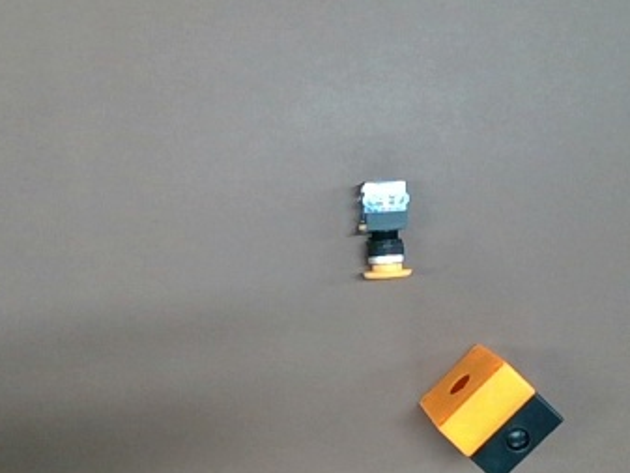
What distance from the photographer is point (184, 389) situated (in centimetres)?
60.8

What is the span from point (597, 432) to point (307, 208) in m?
0.32

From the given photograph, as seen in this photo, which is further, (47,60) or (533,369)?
(533,369)

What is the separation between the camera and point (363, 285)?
615mm

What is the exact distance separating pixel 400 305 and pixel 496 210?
0.364 ft

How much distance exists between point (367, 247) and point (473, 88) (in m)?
0.15

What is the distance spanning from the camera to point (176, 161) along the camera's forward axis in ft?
1.96

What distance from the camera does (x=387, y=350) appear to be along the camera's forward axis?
0.62 metres

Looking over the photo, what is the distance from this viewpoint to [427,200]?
24.21 inches

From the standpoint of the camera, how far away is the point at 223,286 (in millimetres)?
606

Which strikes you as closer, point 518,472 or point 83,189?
point 83,189

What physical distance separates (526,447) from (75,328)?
377 millimetres

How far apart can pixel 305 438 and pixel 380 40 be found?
0.34m

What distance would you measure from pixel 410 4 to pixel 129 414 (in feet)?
1.35

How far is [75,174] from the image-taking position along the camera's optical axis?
1.941 ft

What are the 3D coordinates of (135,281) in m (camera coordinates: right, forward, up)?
(-0.152, 0.600, -0.038)

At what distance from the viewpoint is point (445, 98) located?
0.61m

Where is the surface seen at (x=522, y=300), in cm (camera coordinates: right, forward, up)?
(17.3, 62.4, -5.5)

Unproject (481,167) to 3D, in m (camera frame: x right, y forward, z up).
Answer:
(0.135, 0.616, 0.055)

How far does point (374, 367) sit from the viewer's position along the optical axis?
2.030 feet
